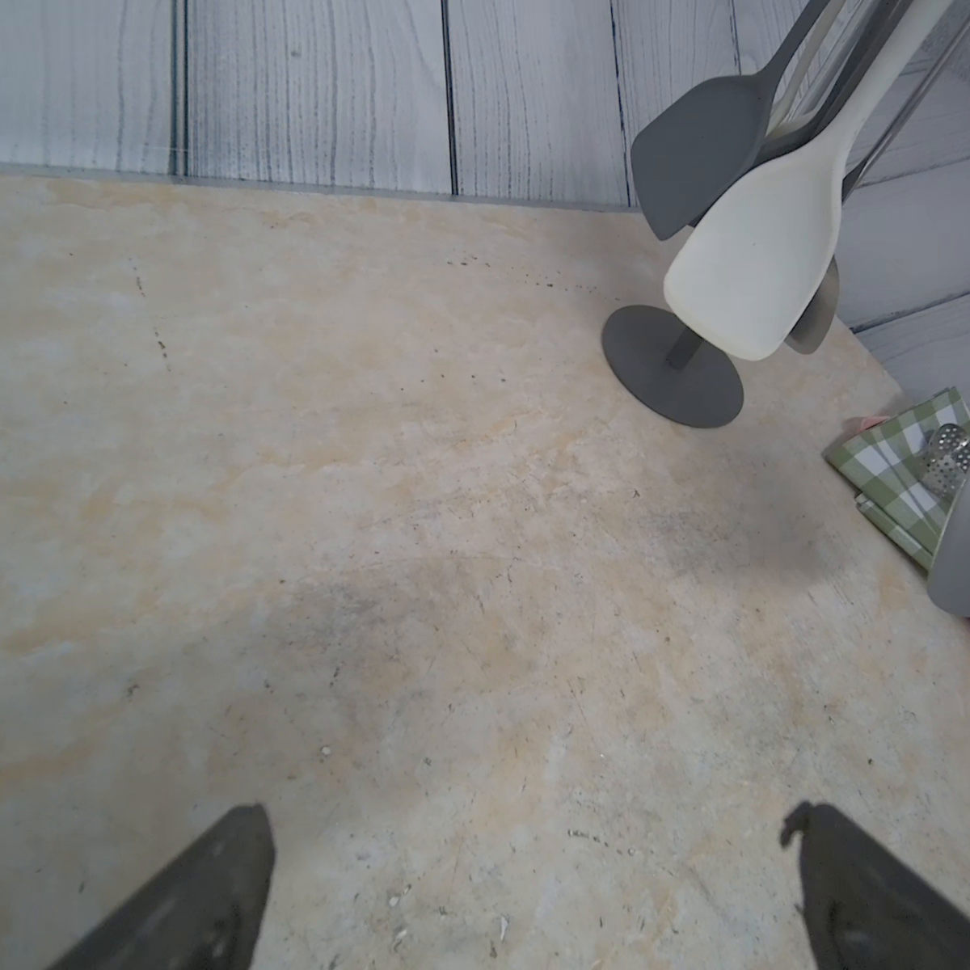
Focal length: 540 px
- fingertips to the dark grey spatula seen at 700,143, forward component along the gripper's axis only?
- Close to 0.344 m.
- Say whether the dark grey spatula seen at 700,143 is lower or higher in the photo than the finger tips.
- The dark grey spatula seen at 700,143 is higher in the photo.
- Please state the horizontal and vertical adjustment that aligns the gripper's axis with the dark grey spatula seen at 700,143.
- I'd say 0.117 m to the right and 0.129 m up.
